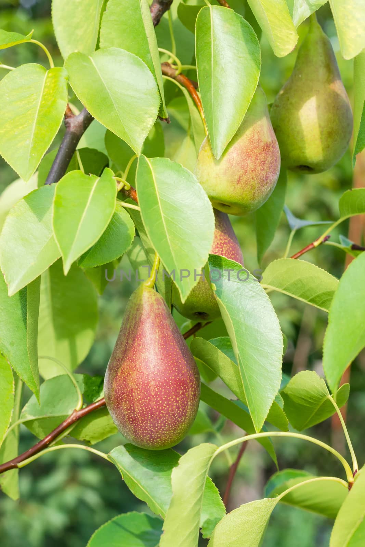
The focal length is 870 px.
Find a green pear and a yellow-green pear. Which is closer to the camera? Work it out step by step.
Green pear: pixel (151, 374), depth ≈ 47.3 cm
Yellow-green pear: pixel (313, 109), depth ≈ 55.8 cm
Compare the depths: 47.3 < 55.8
Answer: green pear
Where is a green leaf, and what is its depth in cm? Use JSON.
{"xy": [250, 333], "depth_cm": 45.8}
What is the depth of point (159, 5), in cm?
54.3
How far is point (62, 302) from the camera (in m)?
0.636
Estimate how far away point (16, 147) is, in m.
0.439
